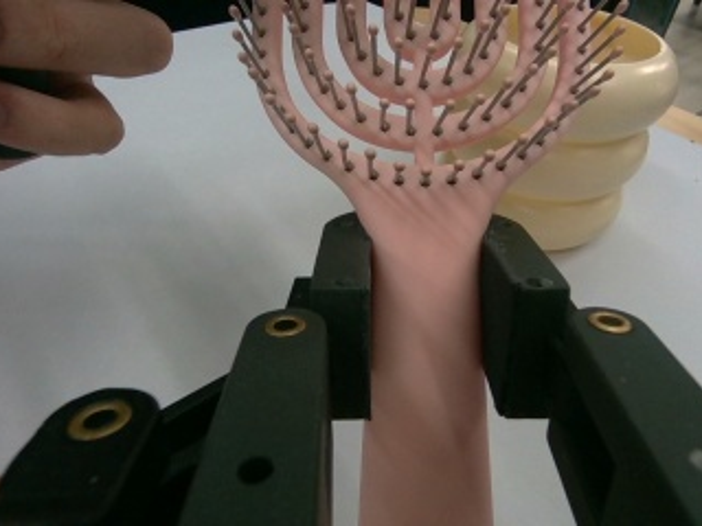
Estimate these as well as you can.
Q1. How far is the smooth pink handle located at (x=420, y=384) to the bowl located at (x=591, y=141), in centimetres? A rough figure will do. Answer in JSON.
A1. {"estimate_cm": 16}

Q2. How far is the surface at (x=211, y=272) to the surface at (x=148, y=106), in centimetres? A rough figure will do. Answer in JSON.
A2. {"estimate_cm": 20}

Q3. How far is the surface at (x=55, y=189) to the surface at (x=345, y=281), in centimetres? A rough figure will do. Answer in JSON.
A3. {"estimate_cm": 28}

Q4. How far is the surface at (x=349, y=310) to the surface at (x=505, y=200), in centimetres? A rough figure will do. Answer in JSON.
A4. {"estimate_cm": 17}

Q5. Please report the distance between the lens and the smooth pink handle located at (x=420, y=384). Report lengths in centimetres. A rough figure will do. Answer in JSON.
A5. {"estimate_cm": 9}

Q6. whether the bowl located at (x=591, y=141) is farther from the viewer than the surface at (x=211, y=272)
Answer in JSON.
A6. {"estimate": false}

